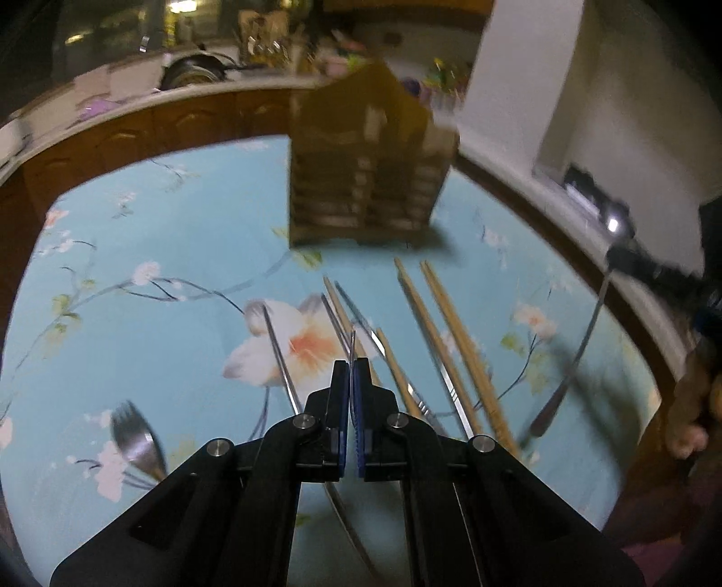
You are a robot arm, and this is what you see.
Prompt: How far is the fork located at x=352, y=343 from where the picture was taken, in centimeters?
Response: About 20.1 cm.

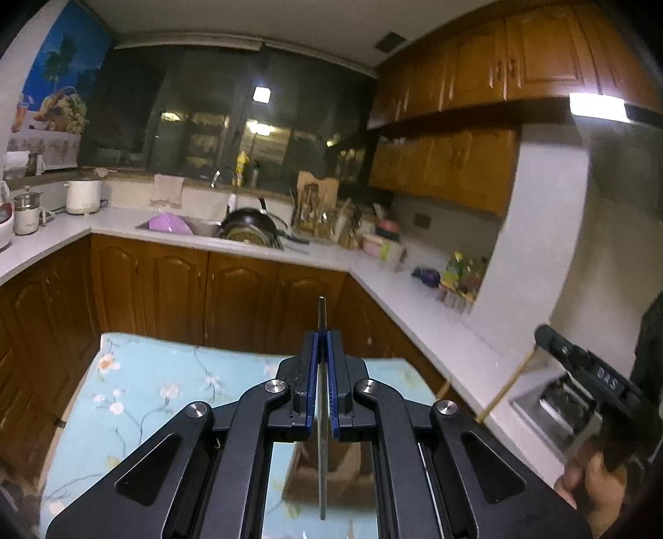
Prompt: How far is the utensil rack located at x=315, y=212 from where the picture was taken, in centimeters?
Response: About 156.2 cm.

